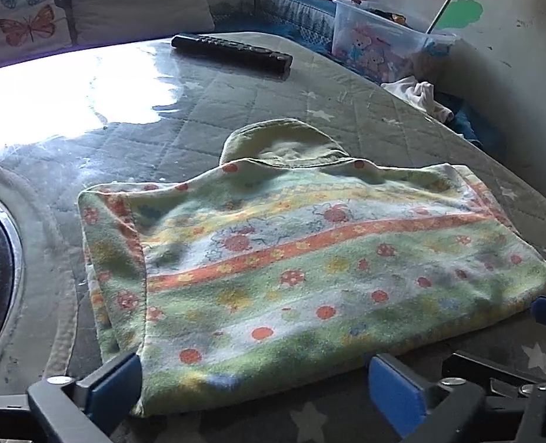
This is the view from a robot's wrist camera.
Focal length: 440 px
depth from camera for the folded flowered green towelling garment at (301, 264)
Answer in inches. Leave out the unit. Answer: 9.3
Which is the more distant of the quilted table at (401, 117) and point (520, 403)? Answer: quilted table at (401, 117)
How far away does point (206, 179) sit from the point where this was shot? Answer in inches. Leave out the unit. Answer: 11.1
Which is more close to camera, point (51, 85) or point (462, 66)? Answer: point (51, 85)
Estimate the true distance between the quilted table at (401, 117) and the folded flowered green towelling garment at (301, 264). Answer in inches. Leave out the unit. Answer: 13.0
